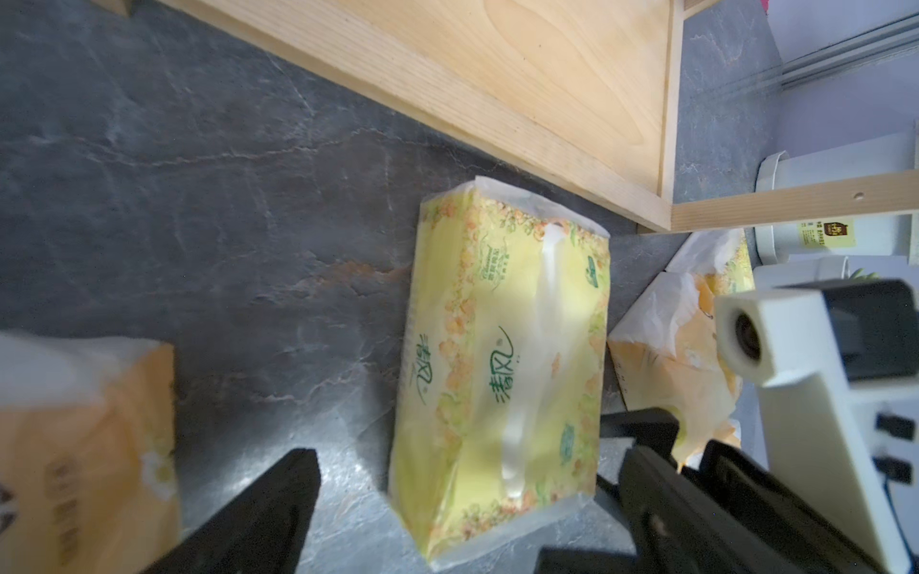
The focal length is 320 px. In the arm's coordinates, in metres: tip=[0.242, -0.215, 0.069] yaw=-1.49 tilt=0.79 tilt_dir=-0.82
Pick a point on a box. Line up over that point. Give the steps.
Box: pixel (502, 372)
Spot straight below the gripper: (405, 423)
Gap right in the picture ≈ 0.031 m
Gap up in the picture ≈ 0.017 m
Picture right, in the arm's axes = (cos(yaw), sin(yaw)) = (cos(-1.49), sin(-1.49)) = (0.081, -0.997)
Picture up, in the arm's axes = (-sin(yaw), cos(yaw)) = (0.997, 0.081)
Move = gap right × picture right + gap up × picture up = 0.031 × (0.081, -0.997) + 0.017 × (0.997, 0.081) = (0.019, -0.030) m
Target = tip + move = (0.242, -0.215) + (0.019, -0.030) = (0.261, -0.245) m
Length of the move = √(0.019² + (-0.030)²) = 0.036 m
Lined up before moving (within 0.02 m)? 0.036 ≥ 0.02, so no
